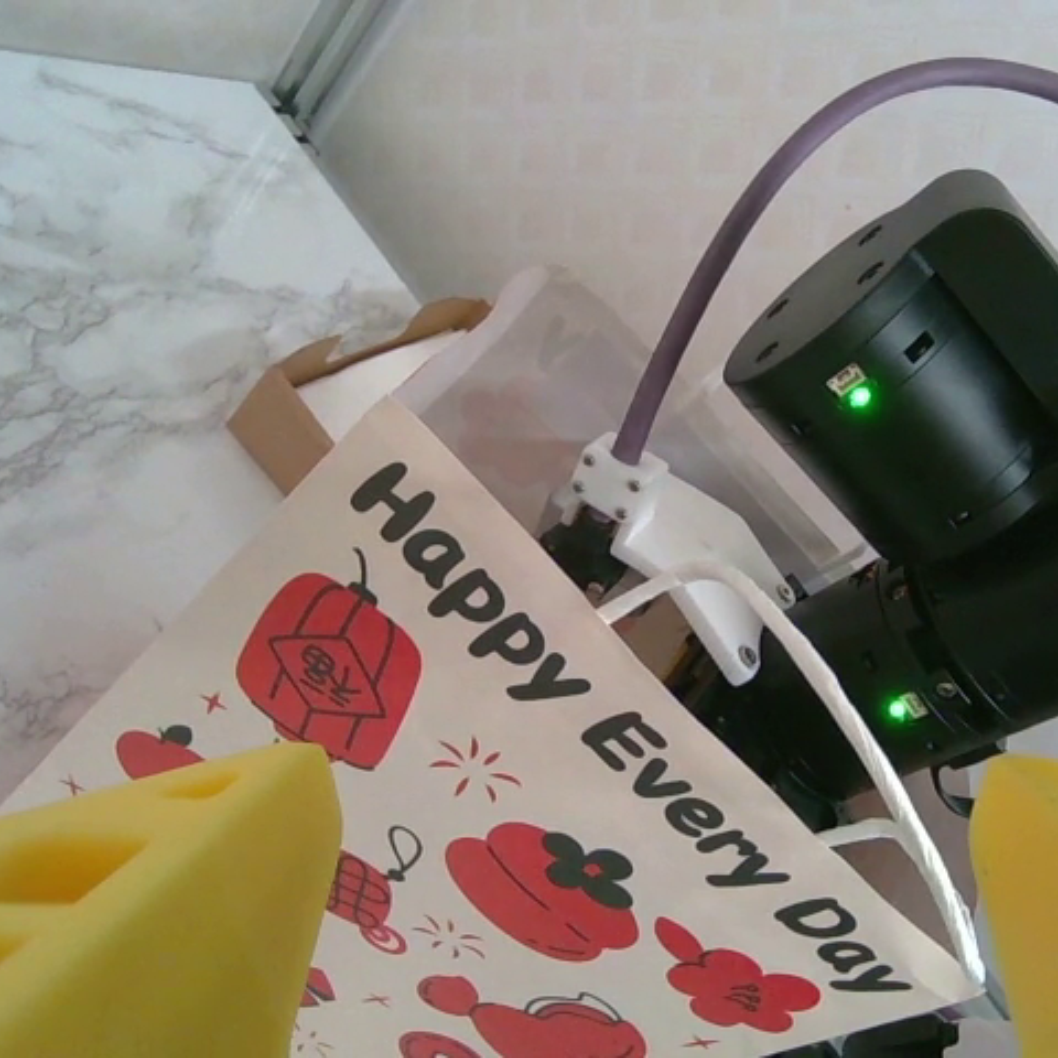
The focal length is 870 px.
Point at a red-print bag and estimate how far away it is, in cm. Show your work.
Position in the image: (327, 662)
Opposite edges: (264, 613), (413, 693)
Apparent size = sqrt((413 - 264)^2 + (693 - 613)^2) = 169 px
Physical size: about 4.0 cm
Depth = focal length * physical size / apparent size = 870 * 4.0 / 169 = 20.6 cm
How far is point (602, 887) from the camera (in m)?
0.23
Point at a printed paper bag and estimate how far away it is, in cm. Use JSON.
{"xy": [571, 880], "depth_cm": 23.0}
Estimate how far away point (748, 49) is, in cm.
57.6
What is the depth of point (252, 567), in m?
0.20
